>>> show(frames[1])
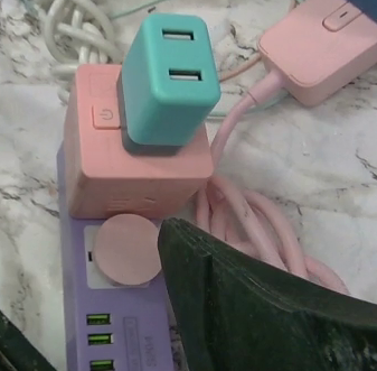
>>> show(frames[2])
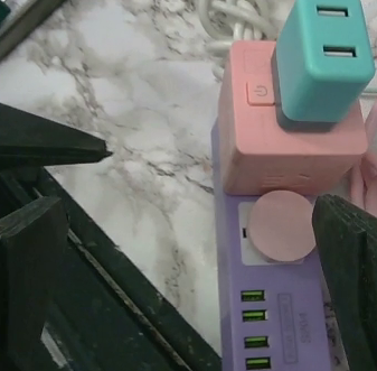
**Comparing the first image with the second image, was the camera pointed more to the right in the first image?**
yes

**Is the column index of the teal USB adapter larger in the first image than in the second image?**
no

